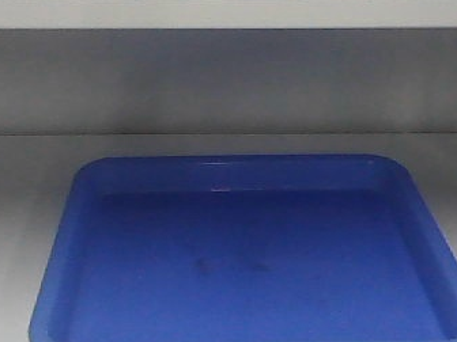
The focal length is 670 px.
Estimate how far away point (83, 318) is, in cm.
51.3
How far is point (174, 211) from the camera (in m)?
0.653
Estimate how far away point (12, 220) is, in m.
0.648
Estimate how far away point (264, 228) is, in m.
0.628
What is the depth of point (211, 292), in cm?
55.4
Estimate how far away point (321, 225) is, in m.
0.632
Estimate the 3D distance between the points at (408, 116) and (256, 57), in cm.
20.0
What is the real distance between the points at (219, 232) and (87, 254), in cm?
12.8
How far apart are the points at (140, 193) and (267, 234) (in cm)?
14.2
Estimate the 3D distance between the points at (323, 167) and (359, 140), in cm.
11.9
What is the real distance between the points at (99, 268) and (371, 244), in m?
0.244
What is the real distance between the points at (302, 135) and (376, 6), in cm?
44.3
